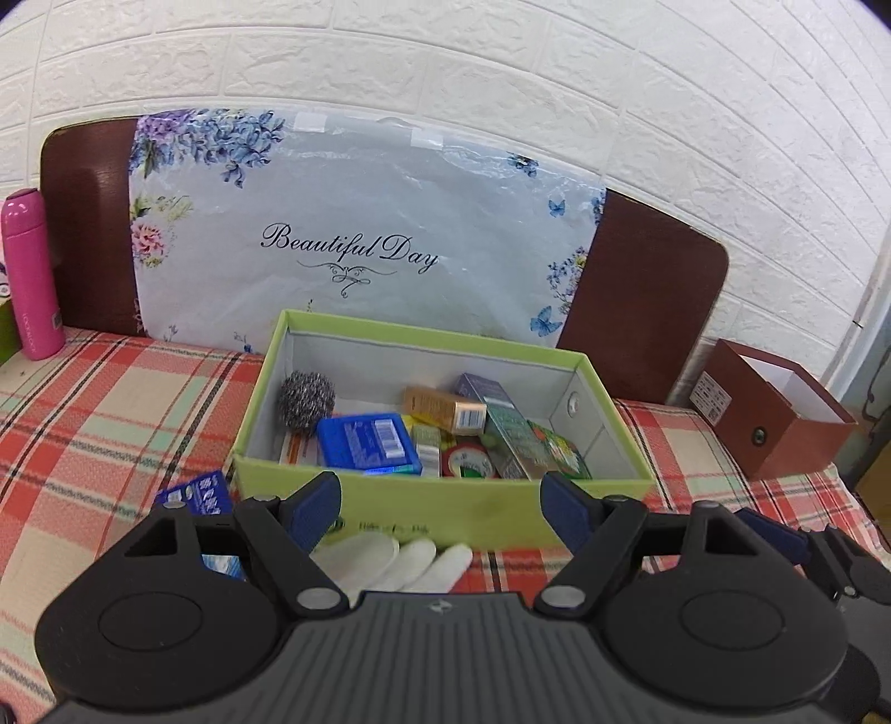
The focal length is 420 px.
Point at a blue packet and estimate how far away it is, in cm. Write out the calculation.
Pixel: (372, 443)
Endpoints: (319, 443), (412, 443)
Size in pixels = 412 - 319 = 93 px
True size ~ 5.8 cm
Depth = focal length * true size / size in pixels = 420 * 5.8 / 93 = 26.2 cm
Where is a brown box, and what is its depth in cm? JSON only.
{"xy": [774, 418], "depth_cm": 37.8}
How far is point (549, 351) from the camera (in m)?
0.371
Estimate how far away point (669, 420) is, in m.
0.476
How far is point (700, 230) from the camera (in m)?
0.410
